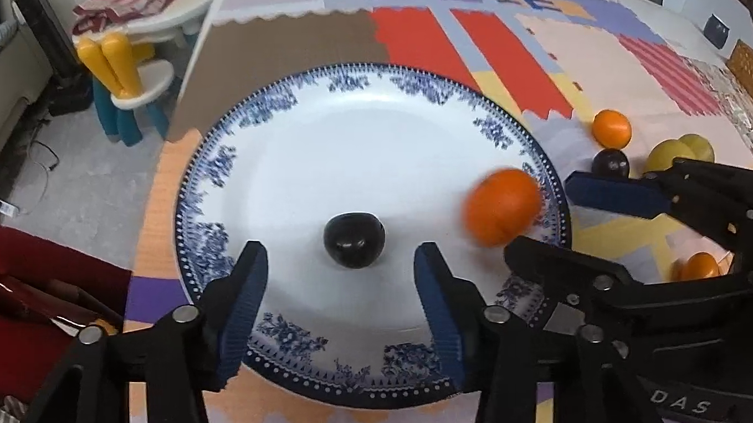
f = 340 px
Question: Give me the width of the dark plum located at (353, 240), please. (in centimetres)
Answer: 2.8

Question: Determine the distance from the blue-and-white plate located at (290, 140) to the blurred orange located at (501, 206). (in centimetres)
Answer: 12.9

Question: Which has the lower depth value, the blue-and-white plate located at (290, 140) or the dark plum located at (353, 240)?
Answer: dark plum

